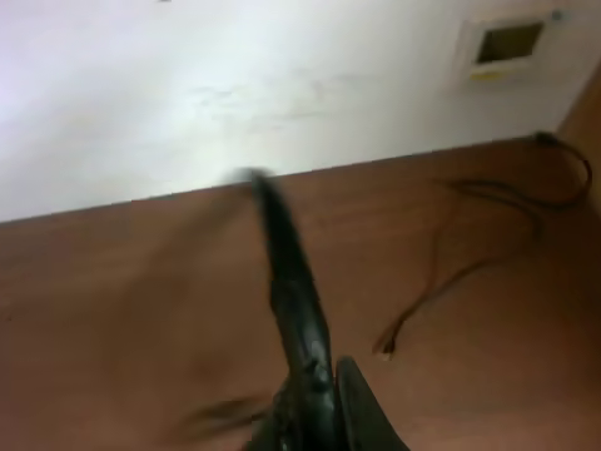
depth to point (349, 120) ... 61.5 centimeters
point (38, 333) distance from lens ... 60.8 centimeters
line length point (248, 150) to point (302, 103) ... 12.4 centimeters
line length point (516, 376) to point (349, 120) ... 42.8 centimeters
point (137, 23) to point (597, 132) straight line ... 67.8 centimeters
